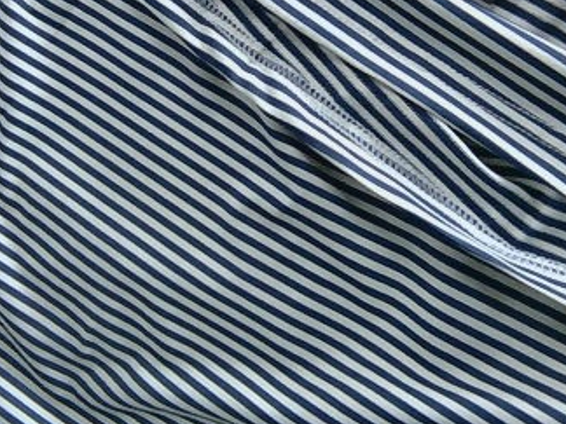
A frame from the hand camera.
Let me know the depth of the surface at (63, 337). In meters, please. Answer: 0.319m from the camera.
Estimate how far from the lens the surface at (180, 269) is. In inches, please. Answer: 12.0in or so.
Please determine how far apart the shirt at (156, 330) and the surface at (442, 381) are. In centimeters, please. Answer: Estimated: 10.7cm.
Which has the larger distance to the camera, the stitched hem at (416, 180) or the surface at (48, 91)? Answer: The surface at (48, 91) is the farther one.
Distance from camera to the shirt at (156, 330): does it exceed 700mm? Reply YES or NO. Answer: NO
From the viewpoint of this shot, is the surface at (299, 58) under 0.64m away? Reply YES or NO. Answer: YES
